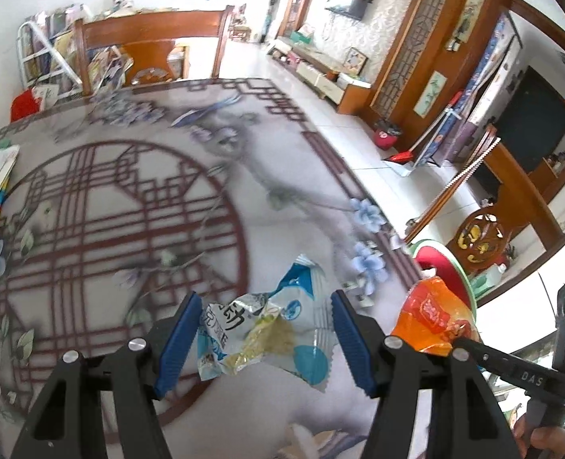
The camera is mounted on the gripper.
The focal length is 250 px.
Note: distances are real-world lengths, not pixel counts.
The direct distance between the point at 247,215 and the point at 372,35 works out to 295 centimetres.
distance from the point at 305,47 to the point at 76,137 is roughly 344 centimetres
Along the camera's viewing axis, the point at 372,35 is 200 centimetres out.
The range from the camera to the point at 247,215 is 31 centimetres.
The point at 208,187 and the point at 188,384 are 24 centimetres apart.
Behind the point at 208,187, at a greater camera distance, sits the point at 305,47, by 241 centimetres.
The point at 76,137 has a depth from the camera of 31 centimetres.
